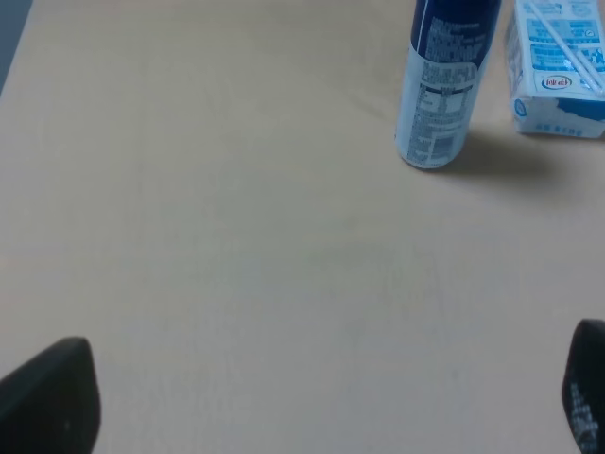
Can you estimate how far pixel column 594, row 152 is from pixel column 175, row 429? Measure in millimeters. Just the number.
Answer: 347
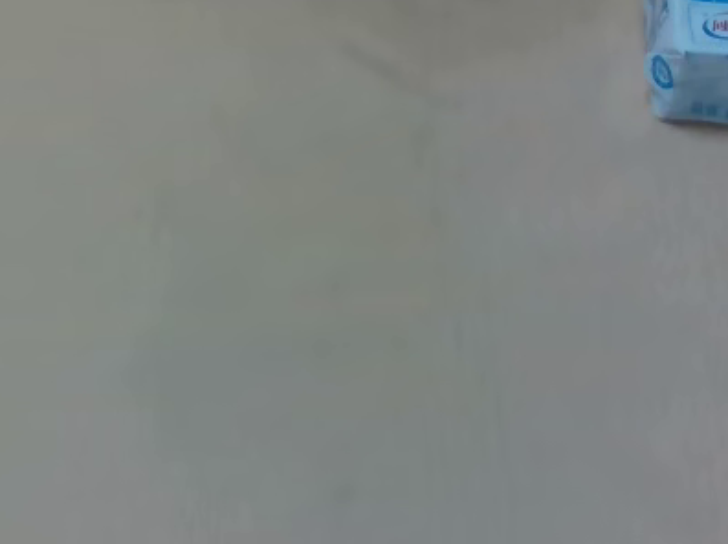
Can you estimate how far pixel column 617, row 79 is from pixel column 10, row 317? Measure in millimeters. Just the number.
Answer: 259
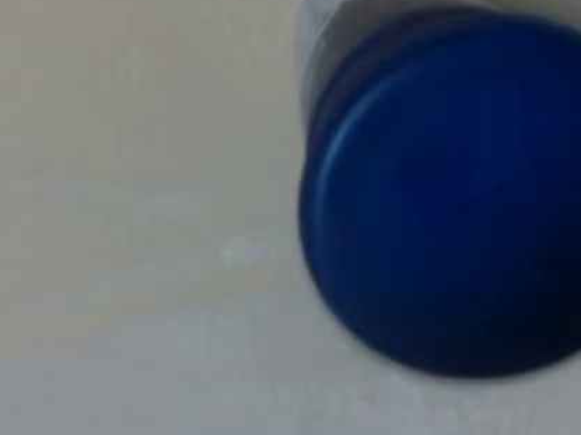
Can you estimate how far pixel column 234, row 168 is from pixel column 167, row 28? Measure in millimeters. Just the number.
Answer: 51
